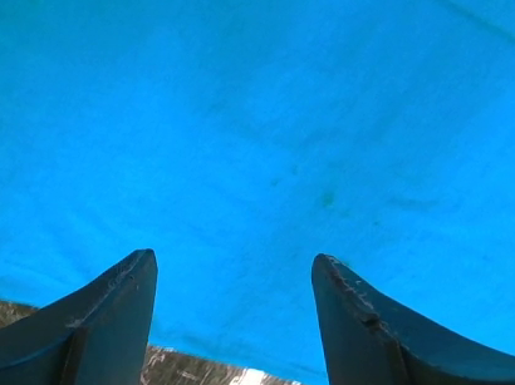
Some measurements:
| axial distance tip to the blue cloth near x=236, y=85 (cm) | 10.1 |
